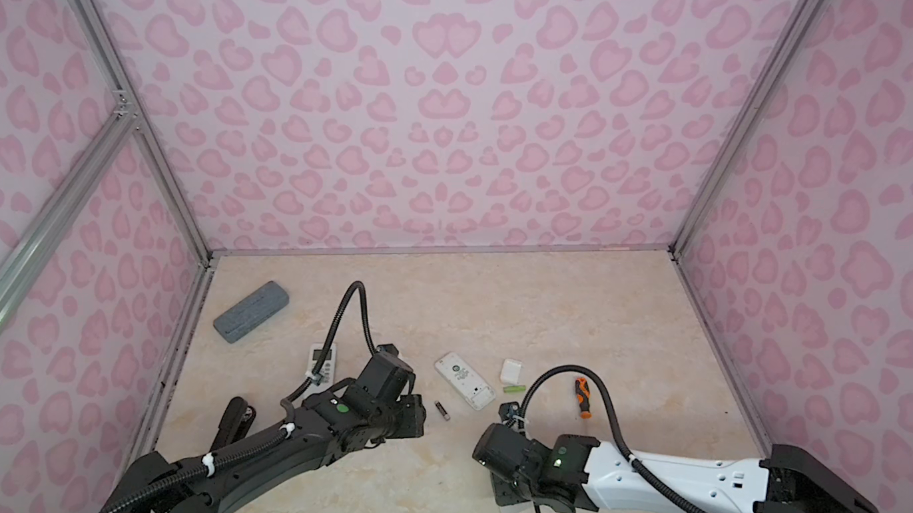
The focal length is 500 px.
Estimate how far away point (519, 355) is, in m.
1.037
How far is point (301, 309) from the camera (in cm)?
111.8
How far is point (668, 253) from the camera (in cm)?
124.6
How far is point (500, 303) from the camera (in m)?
1.127
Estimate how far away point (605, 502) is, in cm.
56.6
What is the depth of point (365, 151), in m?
1.056
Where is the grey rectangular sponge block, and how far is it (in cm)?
(251, 311), 107.4 cm
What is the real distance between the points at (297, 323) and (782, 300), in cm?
97.1
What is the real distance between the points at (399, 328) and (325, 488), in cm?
36.2
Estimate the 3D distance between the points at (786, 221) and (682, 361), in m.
0.329
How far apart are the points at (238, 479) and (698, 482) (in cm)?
45.0
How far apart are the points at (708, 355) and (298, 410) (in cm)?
87.2
